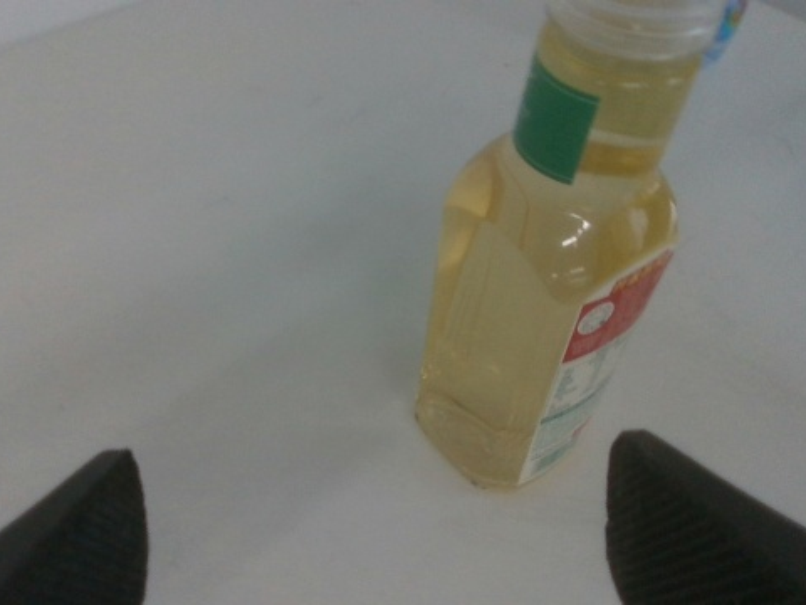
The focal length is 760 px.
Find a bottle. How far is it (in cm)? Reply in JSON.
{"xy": [561, 227], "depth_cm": 21.0}
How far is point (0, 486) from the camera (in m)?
0.30
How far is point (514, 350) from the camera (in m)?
0.24
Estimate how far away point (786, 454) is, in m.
0.32
